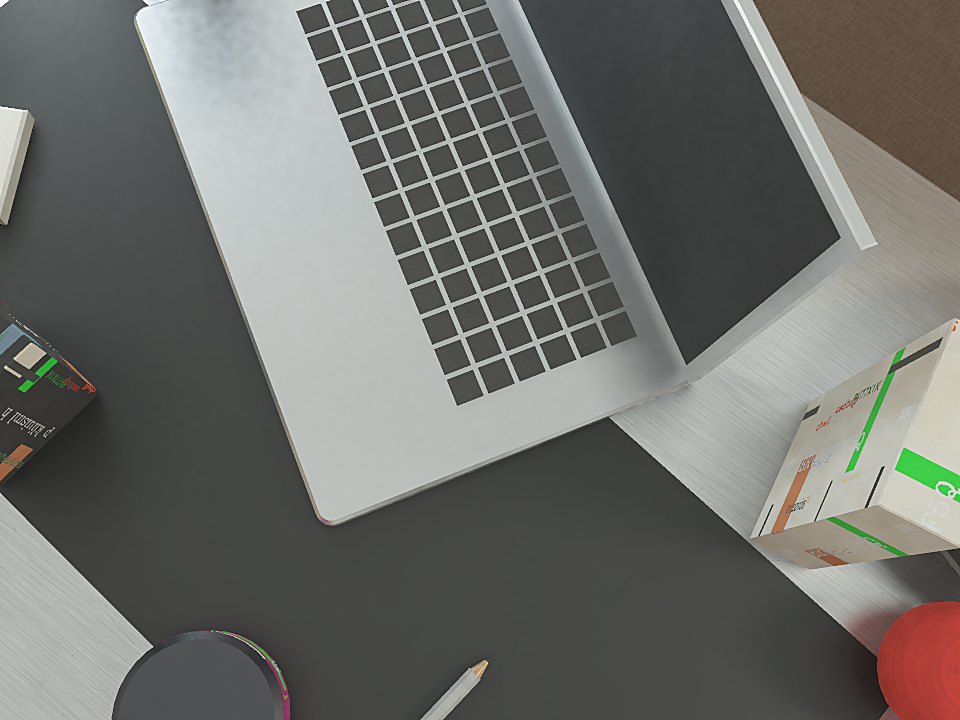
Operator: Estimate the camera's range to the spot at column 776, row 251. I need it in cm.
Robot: 47.2 centimetres
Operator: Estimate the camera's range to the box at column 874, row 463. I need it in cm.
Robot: 46.0 centimetres
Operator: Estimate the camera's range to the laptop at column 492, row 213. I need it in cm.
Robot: 62.5 centimetres
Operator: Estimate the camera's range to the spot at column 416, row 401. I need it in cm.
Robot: 59.7 centimetres
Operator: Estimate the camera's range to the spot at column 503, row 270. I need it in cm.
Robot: 61.8 centimetres
